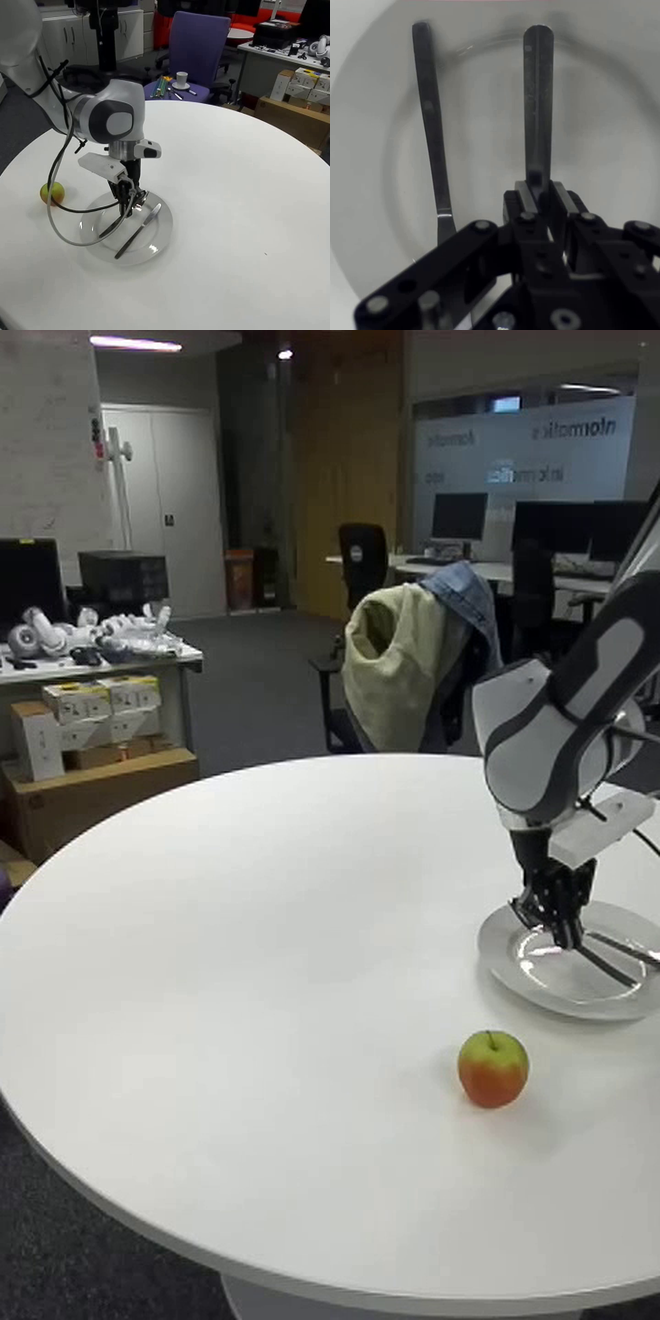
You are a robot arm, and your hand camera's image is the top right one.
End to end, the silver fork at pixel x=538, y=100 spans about 8.9 cm.
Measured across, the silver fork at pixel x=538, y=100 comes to 1.4 cm.
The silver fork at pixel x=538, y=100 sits 16.3 cm from the camera.
